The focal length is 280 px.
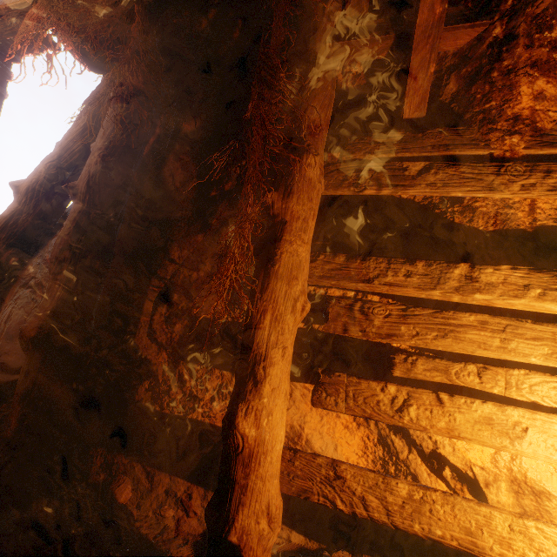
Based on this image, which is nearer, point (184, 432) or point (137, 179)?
point (184, 432)

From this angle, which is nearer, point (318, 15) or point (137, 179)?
point (318, 15)

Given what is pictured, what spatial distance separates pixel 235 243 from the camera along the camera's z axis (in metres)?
1.54

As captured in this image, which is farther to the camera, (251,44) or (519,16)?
(251,44)

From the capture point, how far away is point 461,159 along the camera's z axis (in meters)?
1.92

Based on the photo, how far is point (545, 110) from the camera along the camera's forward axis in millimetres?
1753

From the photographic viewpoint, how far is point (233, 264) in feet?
4.91

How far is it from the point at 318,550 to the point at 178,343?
6.71 ft

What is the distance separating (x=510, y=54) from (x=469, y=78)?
0.22m

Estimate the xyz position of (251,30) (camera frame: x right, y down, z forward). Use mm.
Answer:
(-230, -2073, 2332)

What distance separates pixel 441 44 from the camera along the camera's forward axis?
1922 mm

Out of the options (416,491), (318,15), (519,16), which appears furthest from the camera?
(318,15)

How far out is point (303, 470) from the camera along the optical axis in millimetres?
1737

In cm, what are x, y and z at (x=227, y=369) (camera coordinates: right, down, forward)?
(-44, 79, 242)

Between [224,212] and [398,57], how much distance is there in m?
1.90

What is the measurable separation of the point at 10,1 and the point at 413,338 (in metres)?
4.92

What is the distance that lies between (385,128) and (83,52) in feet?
8.91

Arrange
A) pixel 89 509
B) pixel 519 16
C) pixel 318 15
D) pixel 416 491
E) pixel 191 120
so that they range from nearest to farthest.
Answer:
pixel 416 491
pixel 519 16
pixel 318 15
pixel 89 509
pixel 191 120

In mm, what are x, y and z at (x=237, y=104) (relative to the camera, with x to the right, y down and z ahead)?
(-375, -1584, 2527)

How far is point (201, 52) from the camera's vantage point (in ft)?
8.70

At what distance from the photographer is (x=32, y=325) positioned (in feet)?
7.36

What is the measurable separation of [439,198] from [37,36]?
479 centimetres

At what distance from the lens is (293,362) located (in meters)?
2.28
